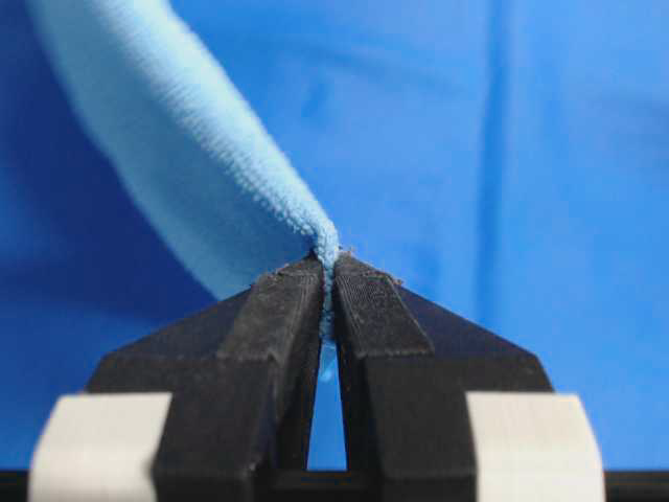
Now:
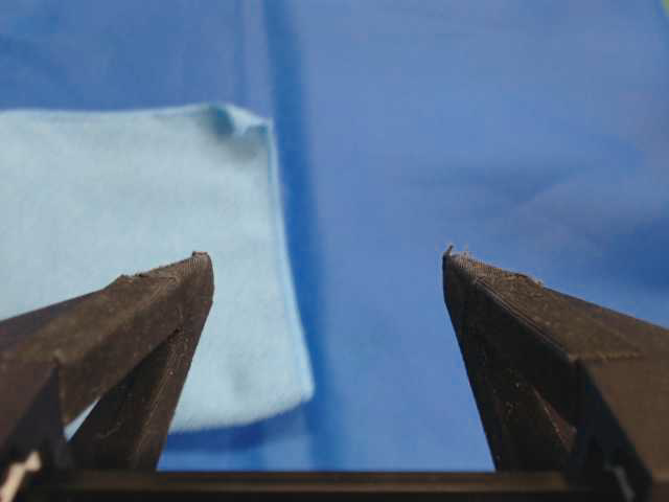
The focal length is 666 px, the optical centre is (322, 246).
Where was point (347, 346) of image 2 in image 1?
[508, 235]
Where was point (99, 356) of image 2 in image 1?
on the gripper
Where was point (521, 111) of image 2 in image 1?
out of view
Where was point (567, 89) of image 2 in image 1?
out of view
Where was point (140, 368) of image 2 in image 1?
on the gripper
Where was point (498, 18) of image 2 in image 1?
out of view
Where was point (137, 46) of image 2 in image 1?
out of view
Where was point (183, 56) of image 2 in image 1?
out of view
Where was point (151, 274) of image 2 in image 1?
on the gripper
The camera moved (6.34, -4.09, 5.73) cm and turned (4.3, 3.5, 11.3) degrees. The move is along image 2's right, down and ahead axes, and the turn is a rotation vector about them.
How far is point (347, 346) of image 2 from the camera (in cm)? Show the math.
Match in image 1: (508, 235)
Lens distortion: small
With the camera's turn undone = (508, 235) rotated by (-4.3, -3.5, -11.3) degrees = (464, 253)
Disparity in x = 464 − 347 = 117 px
Pixels from centre = 464 − 322 = 142 px
Depth = (focal length × move right − pixels from centre × move ahead) / disparity = (666 × 6.34 − 142 × 5.73) / 117 = (4222.44 − 813.66) / 117 = 3408.78 / 117 = 29.1 cm
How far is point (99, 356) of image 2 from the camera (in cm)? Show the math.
Match in image 1: it moves with the camera, so can't triangulate
Depth by eye ≈ 10.2 cm
